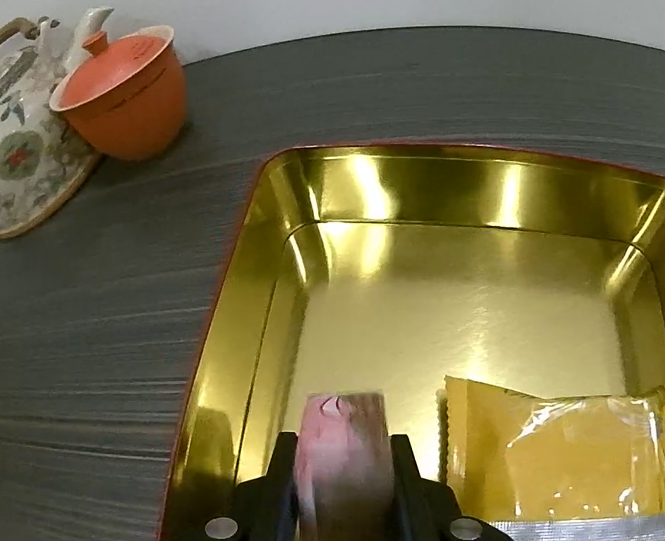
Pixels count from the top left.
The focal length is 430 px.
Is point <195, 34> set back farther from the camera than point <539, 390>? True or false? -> true
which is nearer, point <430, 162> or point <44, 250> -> point <430, 162>
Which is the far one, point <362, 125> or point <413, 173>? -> point <362, 125>
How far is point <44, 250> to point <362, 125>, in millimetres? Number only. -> 216
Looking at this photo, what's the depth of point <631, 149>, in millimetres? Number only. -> 208
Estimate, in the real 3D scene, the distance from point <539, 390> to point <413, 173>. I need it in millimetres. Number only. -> 96
